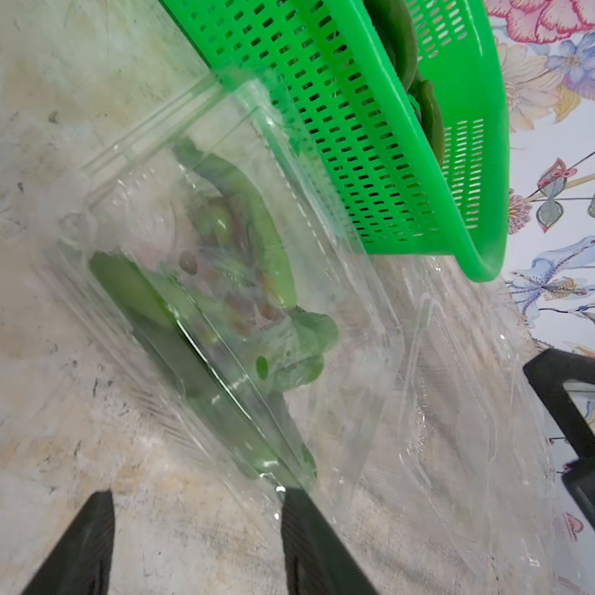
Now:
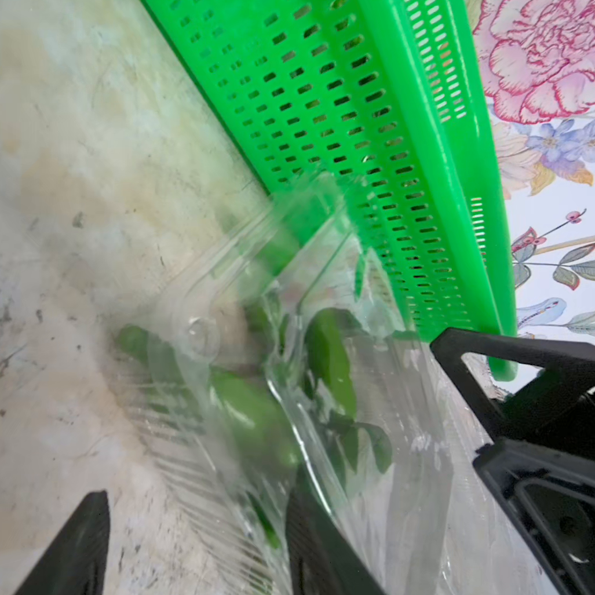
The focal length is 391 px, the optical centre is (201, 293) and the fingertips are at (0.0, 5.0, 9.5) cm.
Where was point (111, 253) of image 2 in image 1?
[83, 147]
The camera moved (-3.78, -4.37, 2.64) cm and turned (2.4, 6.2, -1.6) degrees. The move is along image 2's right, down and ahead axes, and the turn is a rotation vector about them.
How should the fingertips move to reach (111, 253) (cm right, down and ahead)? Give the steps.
Match in image 1: (83, 147)
Lens distortion: small, but non-square pixels can throw off triangulation
Depth by eye ≈ 15.2 cm
Right of the camera = (x − centre x) × depth / focal length = (111 − 201) × 15.2 / 391 = -3.5 cm
Down from the camera = (y − centre y) × depth / focal length = (253 − 293) × 15.2 / 391 = -1.6 cm
From the fingertips = (right, down, depth) − fingertips = (-3.5, -1.6, 15.2) − (0.0, 5.0, 9.5) = (-3.5, -6.6, 5.7) cm
Would the fingertips close on that exact spot? no
